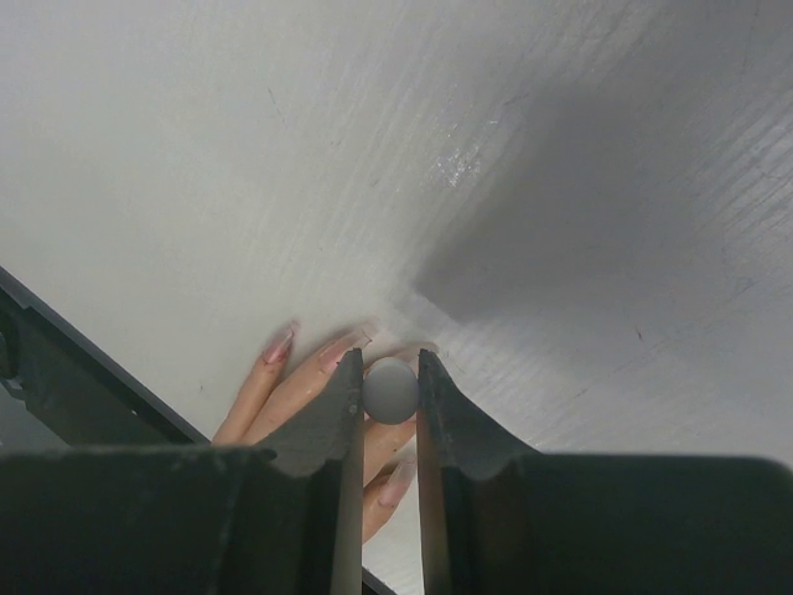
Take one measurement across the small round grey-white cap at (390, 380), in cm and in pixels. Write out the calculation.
Physical span: about 1.8 cm
Endpoints: (390, 357), (390, 424)
Span in the image = 424 - 357 = 67 px
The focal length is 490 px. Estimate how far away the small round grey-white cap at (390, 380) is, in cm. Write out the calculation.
Distance from the camera = focal length * physical span / span in the image = 490 * 1.8 / 67 = 13.2 cm
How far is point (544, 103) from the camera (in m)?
0.111
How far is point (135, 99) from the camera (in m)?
0.168
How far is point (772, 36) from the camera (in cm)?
8.8
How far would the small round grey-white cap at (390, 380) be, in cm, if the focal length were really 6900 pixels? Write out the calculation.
Distance from the camera = focal length * physical span / span in the image = 6900 * 1.8 / 67 = 185.4 cm
